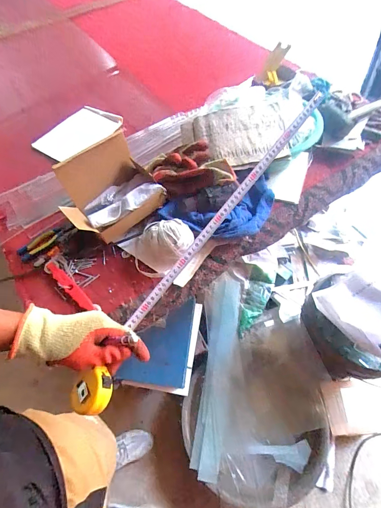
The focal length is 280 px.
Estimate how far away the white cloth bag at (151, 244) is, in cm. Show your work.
Edge pixels: (135, 267), (188, 225)
True span: about 15.2 cm
Span in the image = sqrt((188 - 135)^2 + (267 - 225)^2) = 68 px
Distance from the camera = focal length * true span / span in the image = 280 * 15.2 / 68 = 62.6 cm
